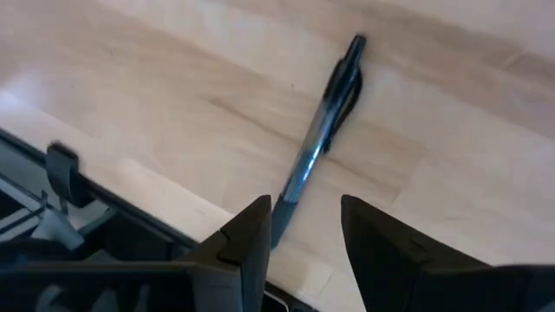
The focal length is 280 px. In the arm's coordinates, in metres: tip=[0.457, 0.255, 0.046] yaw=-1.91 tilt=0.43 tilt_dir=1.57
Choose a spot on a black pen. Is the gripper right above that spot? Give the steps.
Black pen: at (323, 133)
Going straight down, the gripper lands at: (330, 160)
Error right in the picture ≈ -0.004 m
Error up in the picture ≈ 0.014 m
Picture right, in the arm's axes = (cos(yaw), sin(yaw)) = (cos(-1.91), sin(-1.91)) = (-0.333, -0.943)
Picture up, in the arm's axes = (-sin(yaw), cos(yaw)) = (0.943, -0.333)
Move = error right × picture right + error up × picture up = -0.004 × (-0.333, -0.943) + 0.014 × (0.943, -0.333) = (0.015, -0.001) m
New position = tip + move = (0.457, 0.255) + (0.015, -0.001) = (0.472, 0.254) m
Length of the move = √(0.015² + (-0.001)²) = 0.015 m
Lined up (within 0.02 m)? 0.015 < 0.02, so yes
